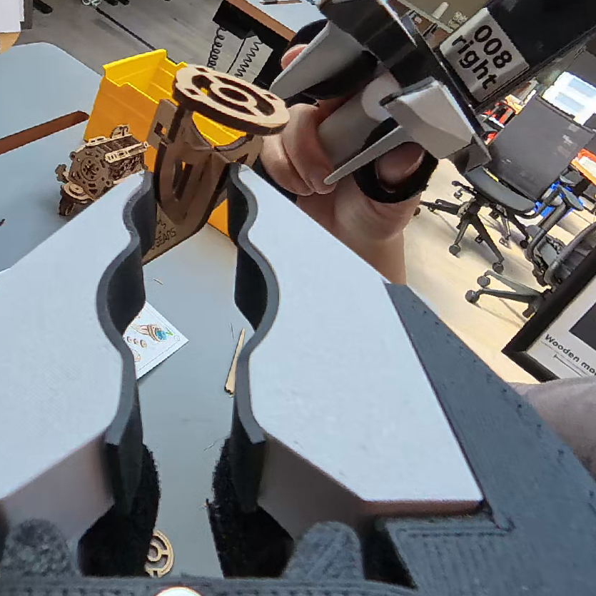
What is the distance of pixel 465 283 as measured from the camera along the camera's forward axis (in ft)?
11.670

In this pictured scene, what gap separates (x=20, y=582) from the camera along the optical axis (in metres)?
0.053

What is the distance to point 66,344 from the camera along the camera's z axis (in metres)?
0.081

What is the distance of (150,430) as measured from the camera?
0.438 meters

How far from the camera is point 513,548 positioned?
0.224 feet

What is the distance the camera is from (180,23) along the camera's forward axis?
4.501 m

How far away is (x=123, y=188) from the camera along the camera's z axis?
11.6 cm
